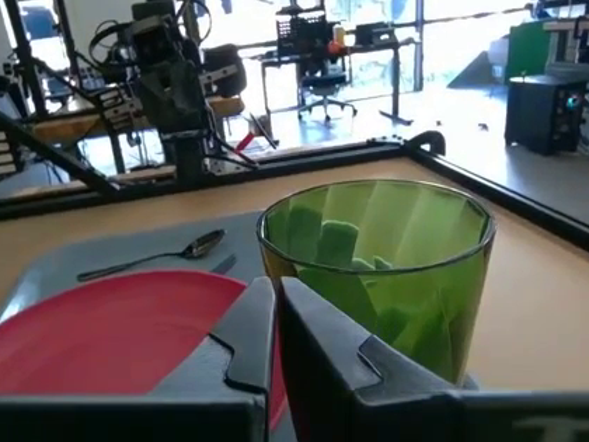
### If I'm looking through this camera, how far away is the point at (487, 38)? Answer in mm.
4353mm

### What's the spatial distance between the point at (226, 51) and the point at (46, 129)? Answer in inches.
64.0in

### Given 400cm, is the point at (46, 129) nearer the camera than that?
yes

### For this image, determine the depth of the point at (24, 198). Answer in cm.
77.5cm

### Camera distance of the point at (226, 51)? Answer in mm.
548mm

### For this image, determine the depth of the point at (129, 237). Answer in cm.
52.8cm

